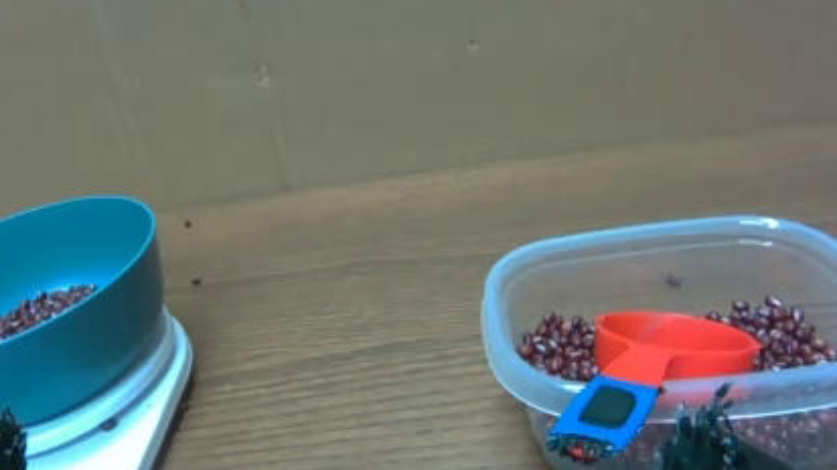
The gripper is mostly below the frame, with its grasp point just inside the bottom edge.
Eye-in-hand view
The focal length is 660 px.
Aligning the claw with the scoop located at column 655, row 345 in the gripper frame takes 13 centimetres to the right and 10 centimetres down.
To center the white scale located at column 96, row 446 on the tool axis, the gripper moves 13 centimetres to the left and 18 centimetres down.
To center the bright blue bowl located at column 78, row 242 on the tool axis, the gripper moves 18 centimetres to the left and 14 centimetres down.
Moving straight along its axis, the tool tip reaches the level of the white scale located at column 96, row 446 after 19 centimetres.
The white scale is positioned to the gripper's left.
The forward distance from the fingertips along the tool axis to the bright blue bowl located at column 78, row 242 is 32 centimetres.
